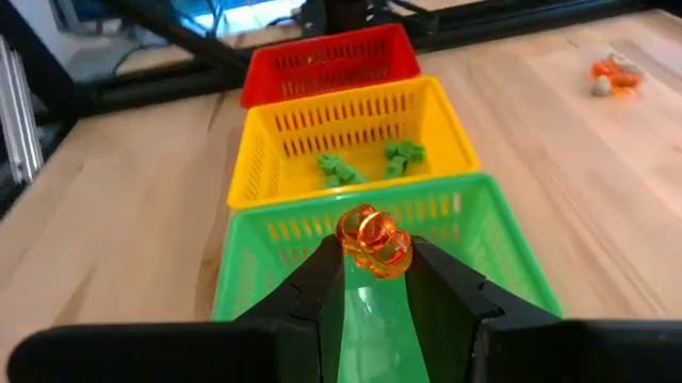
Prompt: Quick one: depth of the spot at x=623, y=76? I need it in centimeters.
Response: Maybe 31.9 cm.

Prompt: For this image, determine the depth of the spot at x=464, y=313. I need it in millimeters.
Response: The spot at x=464, y=313 sits about 64 mm away.

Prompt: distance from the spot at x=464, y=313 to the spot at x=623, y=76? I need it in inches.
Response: About 14.6 in.

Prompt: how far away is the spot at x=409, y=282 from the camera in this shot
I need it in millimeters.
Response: Depth: 98 mm.

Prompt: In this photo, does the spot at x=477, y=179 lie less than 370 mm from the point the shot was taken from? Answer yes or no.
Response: Yes

